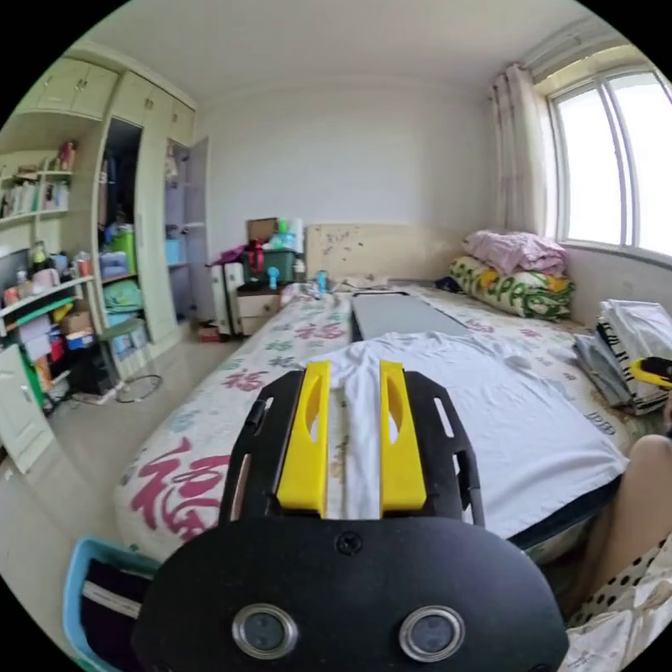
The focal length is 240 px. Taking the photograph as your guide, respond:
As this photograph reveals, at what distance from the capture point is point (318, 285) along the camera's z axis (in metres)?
2.270

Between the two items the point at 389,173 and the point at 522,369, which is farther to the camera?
the point at 389,173

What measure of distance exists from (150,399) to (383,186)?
10.561ft

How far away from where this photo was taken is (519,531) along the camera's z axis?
0.696 feet

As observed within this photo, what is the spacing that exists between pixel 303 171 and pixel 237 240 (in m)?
1.159

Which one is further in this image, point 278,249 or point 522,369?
point 278,249

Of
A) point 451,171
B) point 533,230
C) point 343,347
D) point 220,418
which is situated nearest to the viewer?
point 220,418

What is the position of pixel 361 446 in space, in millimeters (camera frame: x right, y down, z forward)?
(48, 218, 435)

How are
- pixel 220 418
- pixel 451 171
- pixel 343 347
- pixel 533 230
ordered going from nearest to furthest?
pixel 220 418 → pixel 343 347 → pixel 533 230 → pixel 451 171

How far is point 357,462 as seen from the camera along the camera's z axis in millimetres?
395

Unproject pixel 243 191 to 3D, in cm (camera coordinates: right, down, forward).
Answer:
(-118.0, -181.9, 257.6)

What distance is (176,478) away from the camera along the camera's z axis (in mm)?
339

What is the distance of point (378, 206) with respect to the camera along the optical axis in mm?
2525

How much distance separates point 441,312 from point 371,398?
1105 millimetres

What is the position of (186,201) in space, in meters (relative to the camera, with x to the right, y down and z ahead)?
(-2.128, -1.918, 2.697)

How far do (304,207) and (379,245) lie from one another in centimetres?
100.8

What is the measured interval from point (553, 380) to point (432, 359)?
457 millimetres

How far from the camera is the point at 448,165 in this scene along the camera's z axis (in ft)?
7.398

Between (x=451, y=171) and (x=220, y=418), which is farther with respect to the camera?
(x=451, y=171)

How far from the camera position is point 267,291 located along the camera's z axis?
2358mm

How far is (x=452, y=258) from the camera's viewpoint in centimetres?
252.4

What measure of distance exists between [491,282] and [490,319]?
53.3 cm

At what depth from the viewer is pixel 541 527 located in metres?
0.210
